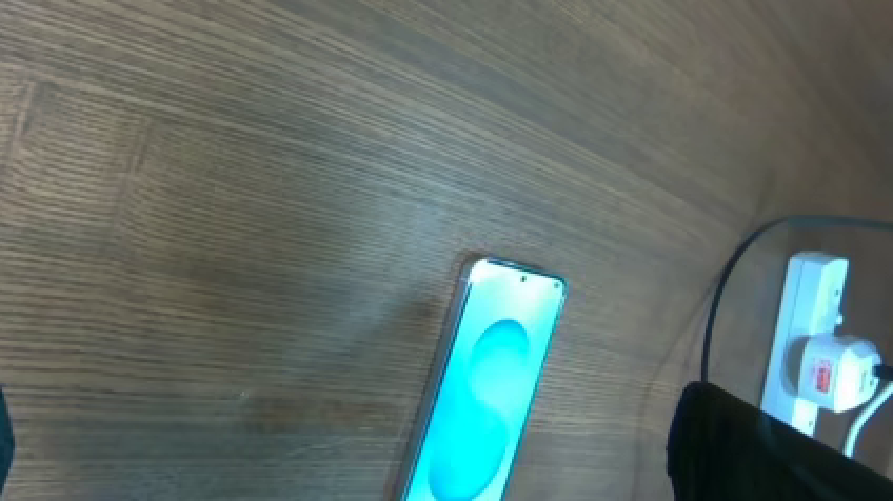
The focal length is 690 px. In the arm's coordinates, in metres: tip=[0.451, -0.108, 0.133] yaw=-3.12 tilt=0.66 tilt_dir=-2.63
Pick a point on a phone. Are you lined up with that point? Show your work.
Phone: pixel (510, 295)
Going straight down, the gripper lands at: (85, 218)
Offset right in the image: about 0.191 m
Offset up in the image: about -0.060 m
Image right, in the arm's axes = (cos(yaw), sin(yaw)) = (cos(-3.12), sin(-3.12)) = (-1.000, -0.022)
Image up, in the arm's axes = (-sin(yaw), cos(yaw)) = (0.022, -1.000)
Move = offset right * image right + offset up * image up = 0.191 * (-1.000, -0.022) + (-0.060) * (0.022, -1.000) = (-0.192, 0.056) m
New position = tip + move = (0.451, -0.108) + (-0.192, 0.056) = (0.259, -0.052) m
Distance to move = sqrt((-0.192)^2 + 0.056^2) = 0.200 m
Lined up (within 0.02 m)? 0.200 >= 0.02, so no
